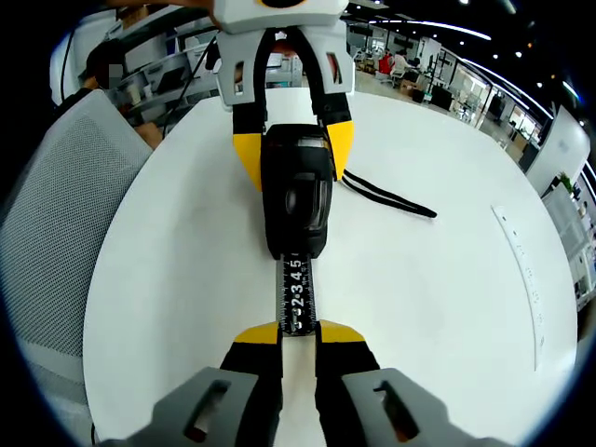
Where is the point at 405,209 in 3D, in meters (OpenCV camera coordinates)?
(0.110, -0.023, 0.187)

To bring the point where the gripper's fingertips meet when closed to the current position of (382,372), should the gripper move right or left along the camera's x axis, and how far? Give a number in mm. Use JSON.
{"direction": "right", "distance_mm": 25}

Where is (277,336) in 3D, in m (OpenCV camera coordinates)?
(-0.012, 0.050, 0.085)

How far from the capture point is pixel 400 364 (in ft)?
0.353

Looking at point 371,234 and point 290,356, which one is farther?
point 371,234

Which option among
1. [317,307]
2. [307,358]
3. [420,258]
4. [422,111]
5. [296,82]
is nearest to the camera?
[307,358]

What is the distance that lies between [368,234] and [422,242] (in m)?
0.059

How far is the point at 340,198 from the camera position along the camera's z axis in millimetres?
194

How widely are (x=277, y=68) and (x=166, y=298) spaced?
1.186 m

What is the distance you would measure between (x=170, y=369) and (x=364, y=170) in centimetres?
28.0

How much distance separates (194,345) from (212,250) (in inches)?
3.23

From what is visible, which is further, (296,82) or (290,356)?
(296,82)

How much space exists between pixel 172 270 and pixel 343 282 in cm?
14.4

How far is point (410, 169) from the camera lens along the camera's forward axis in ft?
0.768

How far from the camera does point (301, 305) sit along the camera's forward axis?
4.90 inches

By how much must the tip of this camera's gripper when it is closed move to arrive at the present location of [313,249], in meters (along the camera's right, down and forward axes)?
(0.005, -0.049, 0.012)

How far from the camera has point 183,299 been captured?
130mm

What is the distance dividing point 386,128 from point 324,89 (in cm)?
25.8

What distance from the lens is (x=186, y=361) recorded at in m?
0.103

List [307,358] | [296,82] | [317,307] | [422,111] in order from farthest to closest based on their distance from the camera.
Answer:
[296,82]
[422,111]
[317,307]
[307,358]

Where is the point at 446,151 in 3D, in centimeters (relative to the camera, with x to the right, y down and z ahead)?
(28.9, -15.9, 29.0)

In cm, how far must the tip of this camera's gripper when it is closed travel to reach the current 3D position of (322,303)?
1.9

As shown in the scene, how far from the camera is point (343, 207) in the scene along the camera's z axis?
18.8cm

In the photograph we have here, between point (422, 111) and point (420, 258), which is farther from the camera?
point (422, 111)

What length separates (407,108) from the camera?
414mm

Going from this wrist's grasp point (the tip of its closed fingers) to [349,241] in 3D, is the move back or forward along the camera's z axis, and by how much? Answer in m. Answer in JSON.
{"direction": "forward", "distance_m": 0.041}

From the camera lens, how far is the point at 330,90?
0.363 ft
